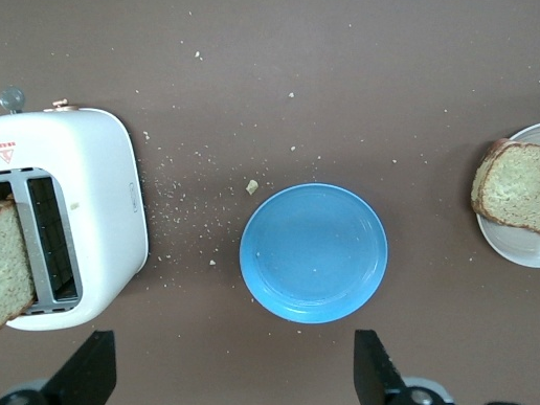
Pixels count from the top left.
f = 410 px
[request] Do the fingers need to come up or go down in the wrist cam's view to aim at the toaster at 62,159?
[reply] up
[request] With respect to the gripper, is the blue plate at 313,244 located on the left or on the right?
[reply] right
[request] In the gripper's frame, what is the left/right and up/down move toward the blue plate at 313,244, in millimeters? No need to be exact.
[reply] 80 mm right; 53 mm down
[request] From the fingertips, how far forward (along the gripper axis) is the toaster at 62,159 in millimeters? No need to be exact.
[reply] 223 mm
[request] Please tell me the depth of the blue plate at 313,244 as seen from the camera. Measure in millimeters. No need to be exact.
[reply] 558 mm
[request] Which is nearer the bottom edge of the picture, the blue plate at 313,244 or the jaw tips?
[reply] the jaw tips
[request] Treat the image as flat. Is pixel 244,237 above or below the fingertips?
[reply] above
